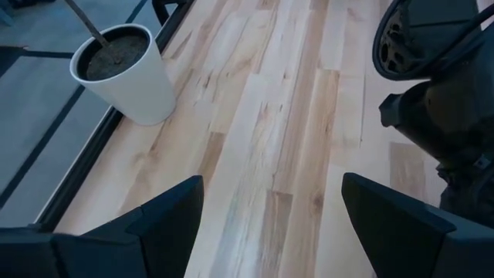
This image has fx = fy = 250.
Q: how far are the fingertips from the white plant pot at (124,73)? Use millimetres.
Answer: 341 mm.
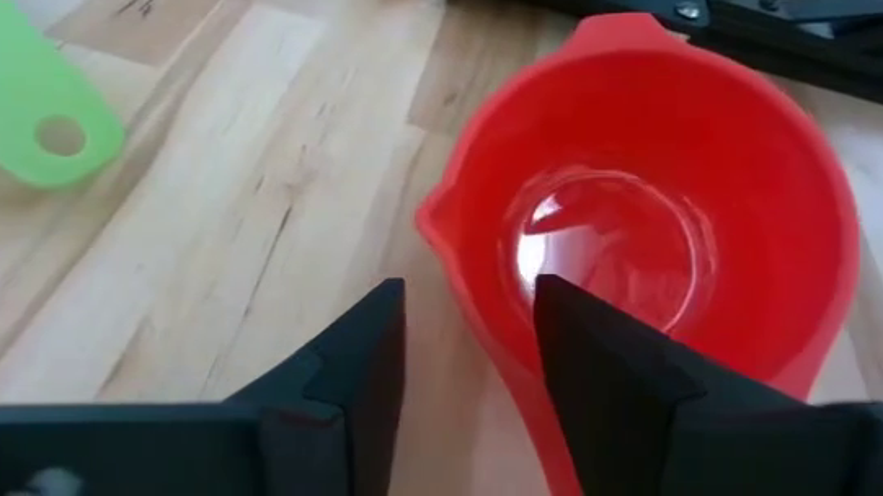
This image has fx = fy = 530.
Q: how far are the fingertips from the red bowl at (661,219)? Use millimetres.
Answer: 60 mm.
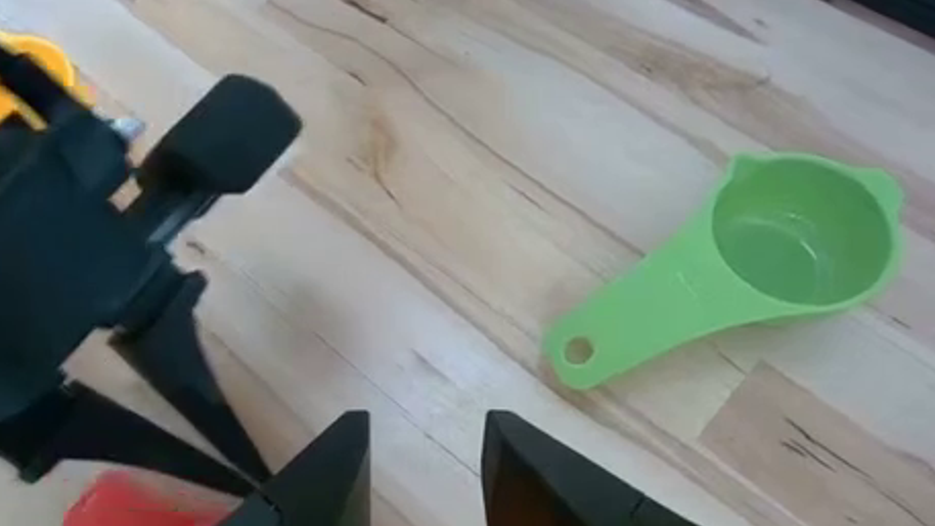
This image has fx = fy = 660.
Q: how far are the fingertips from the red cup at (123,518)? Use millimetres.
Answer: 182 mm.
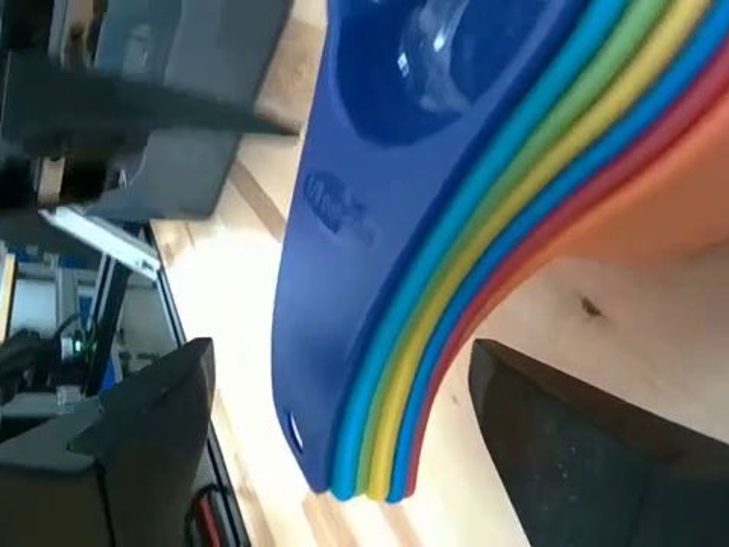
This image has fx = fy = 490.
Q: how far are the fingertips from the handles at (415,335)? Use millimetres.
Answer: 30 mm.
